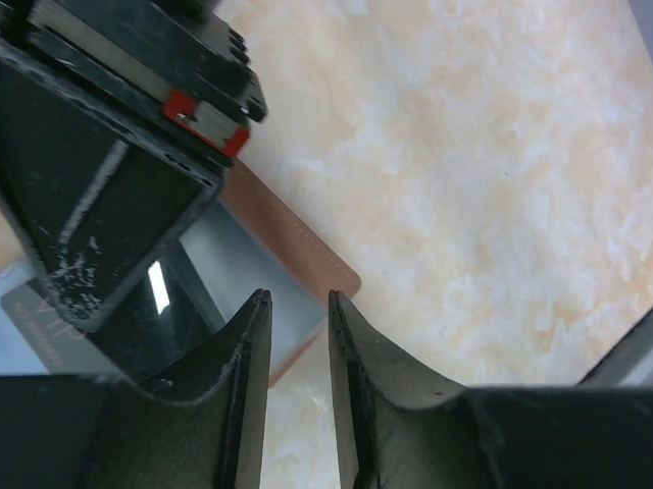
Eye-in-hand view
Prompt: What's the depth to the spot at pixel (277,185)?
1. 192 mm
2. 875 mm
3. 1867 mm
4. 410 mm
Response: 1

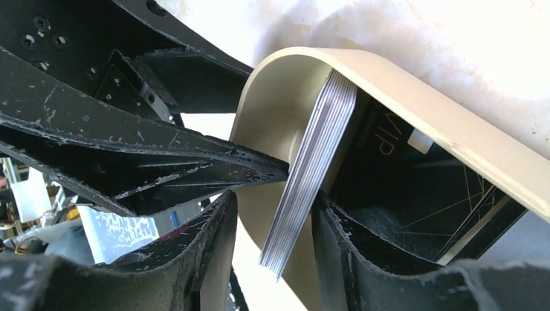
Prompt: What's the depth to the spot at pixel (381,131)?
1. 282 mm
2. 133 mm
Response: 2

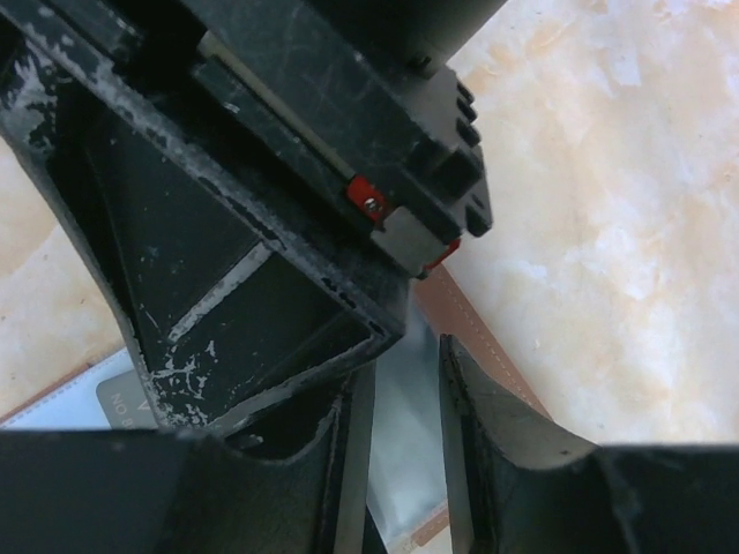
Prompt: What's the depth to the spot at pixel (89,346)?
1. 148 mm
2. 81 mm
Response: 1

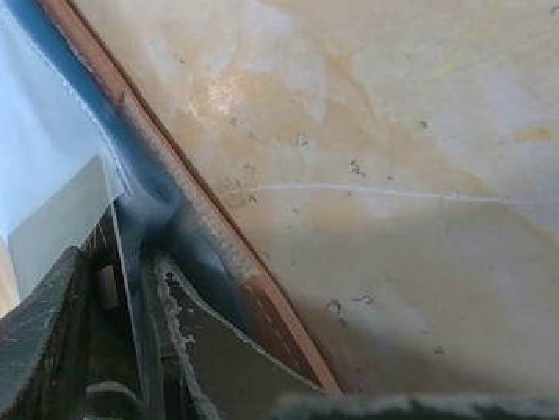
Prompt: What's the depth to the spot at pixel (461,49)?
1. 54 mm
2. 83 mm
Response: 2

